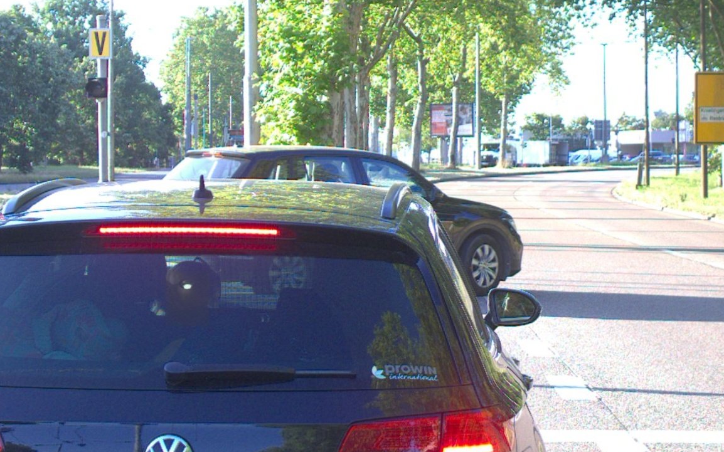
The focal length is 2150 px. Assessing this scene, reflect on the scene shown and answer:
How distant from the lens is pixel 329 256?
16.4 feet

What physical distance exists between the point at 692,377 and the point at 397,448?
423 inches

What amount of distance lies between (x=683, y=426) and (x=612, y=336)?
6187 mm

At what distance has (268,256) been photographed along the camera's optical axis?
5.09 meters

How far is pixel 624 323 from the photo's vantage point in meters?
20.3

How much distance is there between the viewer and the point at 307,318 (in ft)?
16.0

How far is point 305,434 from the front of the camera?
4.79m

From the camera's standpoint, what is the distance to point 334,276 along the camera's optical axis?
5.03m

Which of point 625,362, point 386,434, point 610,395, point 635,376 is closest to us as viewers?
point 386,434

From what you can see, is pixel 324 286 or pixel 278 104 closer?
pixel 324 286

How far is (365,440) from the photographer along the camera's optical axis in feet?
15.6

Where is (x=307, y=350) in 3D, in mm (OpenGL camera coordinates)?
(-124, -278, -4843)

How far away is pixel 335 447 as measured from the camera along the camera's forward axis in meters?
4.79

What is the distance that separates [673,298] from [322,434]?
778 inches

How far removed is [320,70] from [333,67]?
26 centimetres

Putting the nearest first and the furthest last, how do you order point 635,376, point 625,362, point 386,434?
point 386,434
point 635,376
point 625,362

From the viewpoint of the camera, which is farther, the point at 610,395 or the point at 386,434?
the point at 610,395

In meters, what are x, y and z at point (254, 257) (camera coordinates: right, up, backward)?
(-0.26, -0.07, -5.13)

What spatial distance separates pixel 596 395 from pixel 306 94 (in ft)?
90.2

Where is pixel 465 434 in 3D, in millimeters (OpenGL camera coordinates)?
(234, -468, -4867)

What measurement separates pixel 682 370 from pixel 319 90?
2551cm

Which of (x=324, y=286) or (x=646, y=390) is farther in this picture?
(x=646, y=390)

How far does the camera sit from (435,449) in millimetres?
4843
